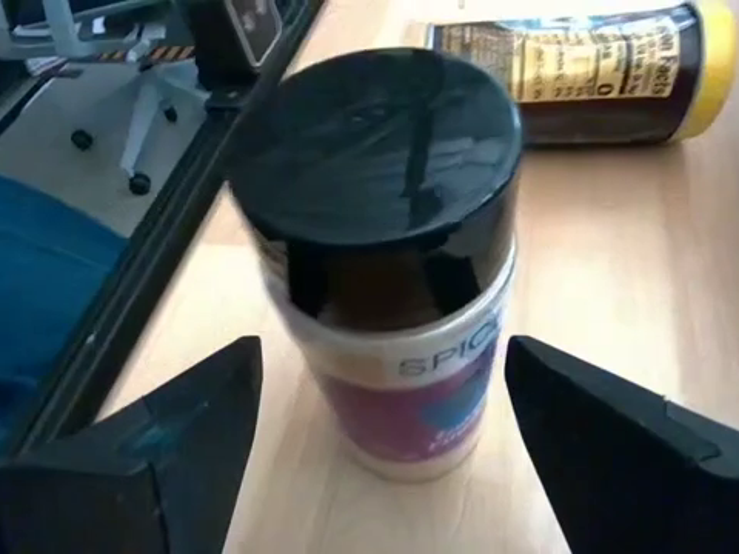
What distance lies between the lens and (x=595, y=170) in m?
0.22

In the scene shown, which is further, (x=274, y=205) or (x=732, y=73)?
(x=732, y=73)

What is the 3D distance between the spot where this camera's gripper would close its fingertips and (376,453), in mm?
34

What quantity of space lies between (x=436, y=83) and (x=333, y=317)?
0.04m

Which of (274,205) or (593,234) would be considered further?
(593,234)

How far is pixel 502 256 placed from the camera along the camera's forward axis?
79 millimetres

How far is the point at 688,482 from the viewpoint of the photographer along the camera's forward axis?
0.06 metres

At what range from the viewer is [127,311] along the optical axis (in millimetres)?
196

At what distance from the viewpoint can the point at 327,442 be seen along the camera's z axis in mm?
163

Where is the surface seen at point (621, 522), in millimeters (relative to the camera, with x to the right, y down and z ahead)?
(37, 36, 76)

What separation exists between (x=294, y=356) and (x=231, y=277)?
0.162 feet

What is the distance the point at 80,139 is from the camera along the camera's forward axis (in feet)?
5.05

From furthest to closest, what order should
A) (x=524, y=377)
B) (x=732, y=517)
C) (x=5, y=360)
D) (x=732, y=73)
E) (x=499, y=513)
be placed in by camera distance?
(x=5, y=360)
(x=732, y=73)
(x=499, y=513)
(x=524, y=377)
(x=732, y=517)

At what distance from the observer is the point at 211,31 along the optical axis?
250 millimetres

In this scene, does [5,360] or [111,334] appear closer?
[111,334]

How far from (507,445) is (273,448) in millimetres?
75

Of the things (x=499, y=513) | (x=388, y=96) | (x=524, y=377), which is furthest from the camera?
(x=499, y=513)

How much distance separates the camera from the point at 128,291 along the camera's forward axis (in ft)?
0.66

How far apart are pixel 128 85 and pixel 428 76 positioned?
1963 mm

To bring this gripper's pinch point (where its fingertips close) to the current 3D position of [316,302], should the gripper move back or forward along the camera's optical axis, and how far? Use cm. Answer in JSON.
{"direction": "back", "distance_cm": 3.4}

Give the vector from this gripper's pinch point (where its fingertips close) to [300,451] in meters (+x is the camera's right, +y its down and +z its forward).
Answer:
(-0.026, 0.039, 0.053)

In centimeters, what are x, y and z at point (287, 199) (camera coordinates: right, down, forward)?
(-1.2, -1.1, 6.9)

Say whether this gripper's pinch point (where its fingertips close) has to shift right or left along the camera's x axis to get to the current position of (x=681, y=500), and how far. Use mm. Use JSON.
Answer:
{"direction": "right", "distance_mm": 36}

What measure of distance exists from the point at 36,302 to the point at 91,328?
0.27m

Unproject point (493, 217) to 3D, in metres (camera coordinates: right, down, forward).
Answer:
(0.017, -0.008, 0.069)

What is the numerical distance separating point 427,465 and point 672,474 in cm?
7.6

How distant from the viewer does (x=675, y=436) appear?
65 mm
